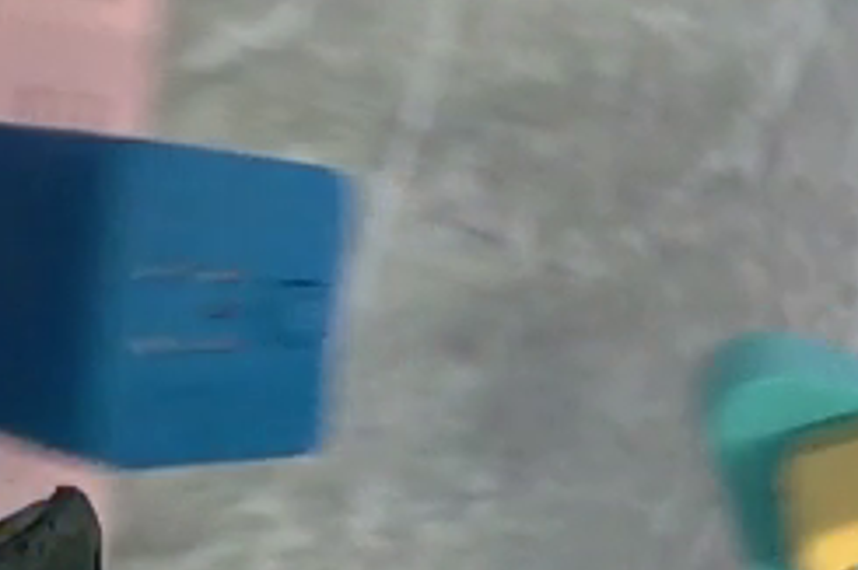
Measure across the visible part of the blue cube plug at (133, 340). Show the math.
True size: about 5.7 cm
Endpoints: (117, 468), (158, 145)
Apparent size = sqrt((158 - 117)^2 + (468 - 145)^2) = 326 px
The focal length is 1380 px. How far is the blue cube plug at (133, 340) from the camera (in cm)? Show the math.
Depth = focal length * true size / apparent size = 1380 * 5.7 / 326 = 24.1 cm
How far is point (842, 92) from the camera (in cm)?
66.6
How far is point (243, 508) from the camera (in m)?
0.389
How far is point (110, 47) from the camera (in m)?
0.293
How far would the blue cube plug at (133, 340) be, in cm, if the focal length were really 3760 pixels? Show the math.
Depth = focal length * true size / apparent size = 3760 * 5.7 / 326 = 65.7 cm
